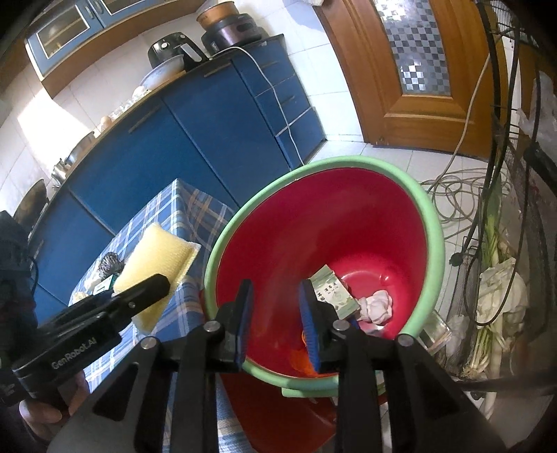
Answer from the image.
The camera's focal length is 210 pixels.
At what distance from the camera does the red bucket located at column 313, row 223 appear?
Roughly 0.318 metres

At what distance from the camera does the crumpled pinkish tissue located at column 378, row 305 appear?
Roughly 0.308 metres

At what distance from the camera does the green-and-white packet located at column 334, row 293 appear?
Roughly 0.341 metres

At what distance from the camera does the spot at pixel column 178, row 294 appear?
Roughly 0.197 metres

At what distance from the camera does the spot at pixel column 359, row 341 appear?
Roughly 0.066 metres

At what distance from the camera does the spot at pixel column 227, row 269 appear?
Roughly 0.263 metres

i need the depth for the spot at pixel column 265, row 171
Roughly 1.070 metres

